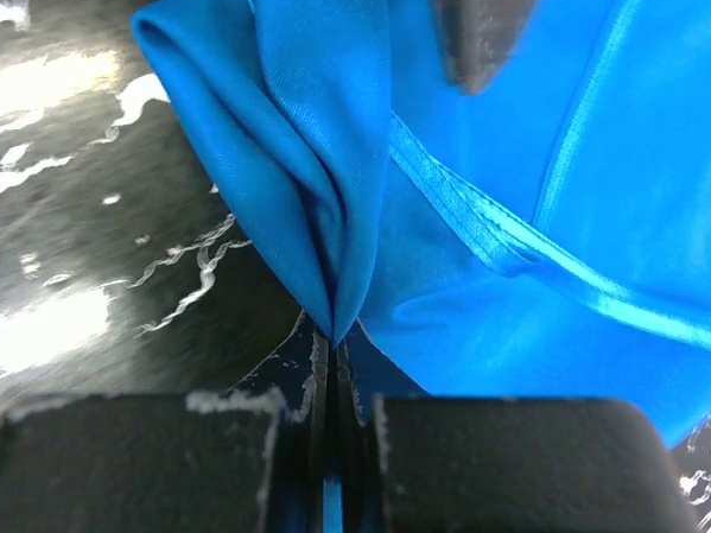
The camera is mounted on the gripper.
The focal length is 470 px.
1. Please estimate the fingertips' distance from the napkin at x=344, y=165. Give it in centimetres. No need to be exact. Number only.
5
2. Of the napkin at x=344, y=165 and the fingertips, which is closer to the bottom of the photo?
the fingertips
